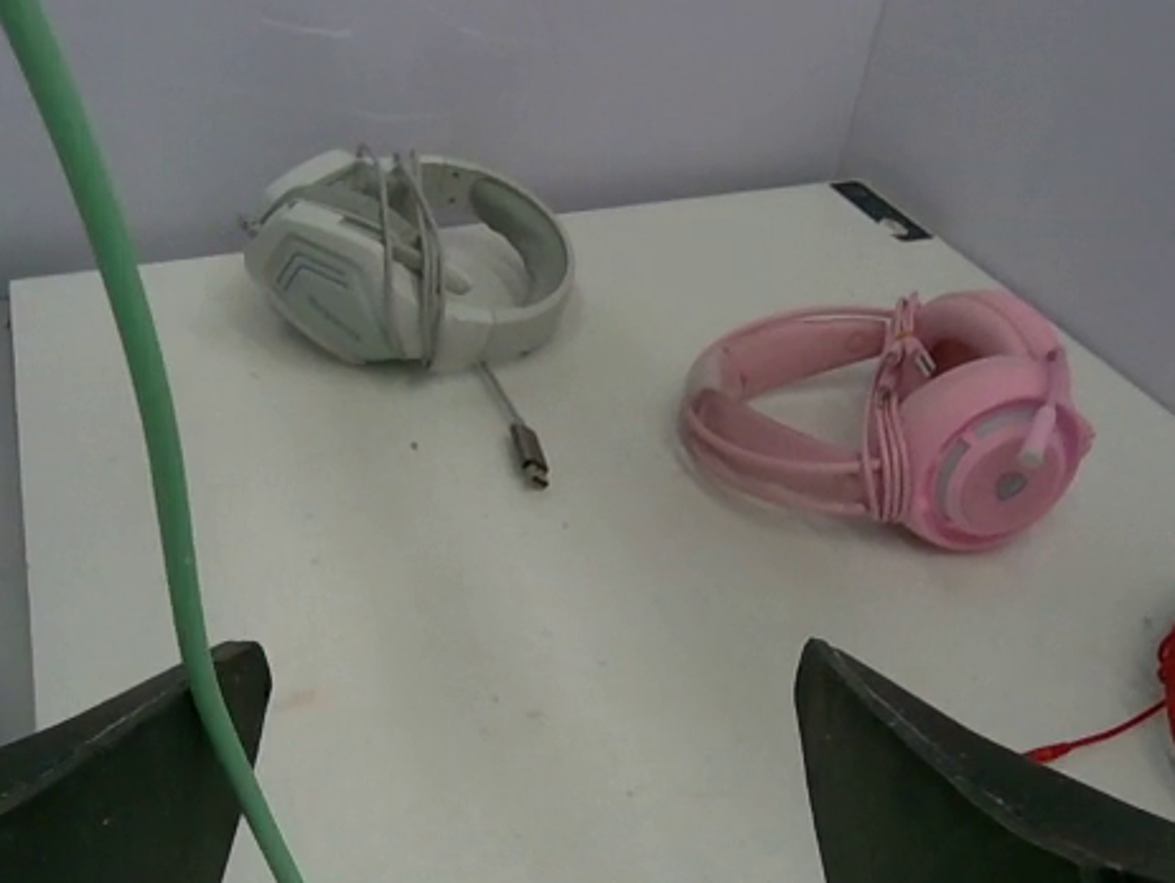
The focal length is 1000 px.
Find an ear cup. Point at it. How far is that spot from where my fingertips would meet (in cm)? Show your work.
Where the fingertips would meet: at (528, 670), depth ≈ 14.9 cm
Ear cup: at (967, 418), depth ≈ 48.5 cm
Ahead = object depth − fingertip depth = 48.5 − 14.9 = 33.6 cm
Right of the fingertips ≈ 20.0 cm
Down from the fingertips ≈ -8.5 cm
Total distance = √(ahead² + right² + down²) = √(33.6² + 20.0² + (-8.5)²) = 40.0 cm
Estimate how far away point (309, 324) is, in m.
0.597
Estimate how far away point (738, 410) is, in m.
0.543
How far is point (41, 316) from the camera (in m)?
0.639
